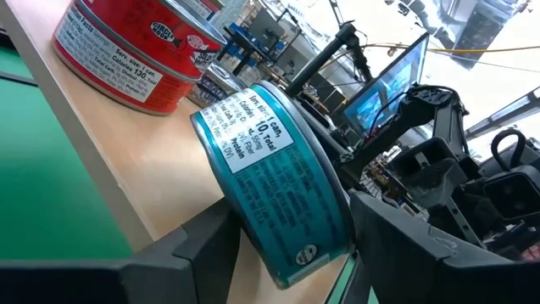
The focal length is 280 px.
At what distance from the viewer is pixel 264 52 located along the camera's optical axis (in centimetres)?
458.7

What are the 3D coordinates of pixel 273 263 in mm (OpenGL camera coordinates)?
(1, -37, -89)

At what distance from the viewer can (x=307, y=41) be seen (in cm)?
458.6

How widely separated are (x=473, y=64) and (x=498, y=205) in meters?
3.787

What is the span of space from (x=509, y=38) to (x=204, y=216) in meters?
4.012

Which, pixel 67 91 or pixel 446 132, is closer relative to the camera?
pixel 67 91

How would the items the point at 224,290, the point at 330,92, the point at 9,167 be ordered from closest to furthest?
the point at 224,290, the point at 9,167, the point at 330,92

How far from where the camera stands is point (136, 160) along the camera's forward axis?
0.135m

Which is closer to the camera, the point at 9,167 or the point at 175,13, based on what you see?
the point at 175,13

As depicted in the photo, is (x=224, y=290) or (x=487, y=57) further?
(x=487, y=57)

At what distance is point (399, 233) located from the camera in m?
0.070

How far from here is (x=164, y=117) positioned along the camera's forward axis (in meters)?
0.193

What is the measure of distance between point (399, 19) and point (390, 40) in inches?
11.07

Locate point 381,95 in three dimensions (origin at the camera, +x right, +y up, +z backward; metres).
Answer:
(0.451, 0.229, -1.111)

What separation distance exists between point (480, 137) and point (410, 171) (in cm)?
373.9

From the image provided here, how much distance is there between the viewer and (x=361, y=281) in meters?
0.121

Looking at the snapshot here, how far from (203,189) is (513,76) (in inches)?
157.55

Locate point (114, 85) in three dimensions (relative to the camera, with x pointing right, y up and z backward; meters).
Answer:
(-0.089, 0.038, -0.156)

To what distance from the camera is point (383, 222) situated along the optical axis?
0.254 feet

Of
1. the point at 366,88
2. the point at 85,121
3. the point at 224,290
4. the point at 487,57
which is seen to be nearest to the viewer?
the point at 224,290

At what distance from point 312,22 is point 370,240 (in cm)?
496.9

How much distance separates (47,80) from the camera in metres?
0.140

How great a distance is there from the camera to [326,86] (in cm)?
460.2
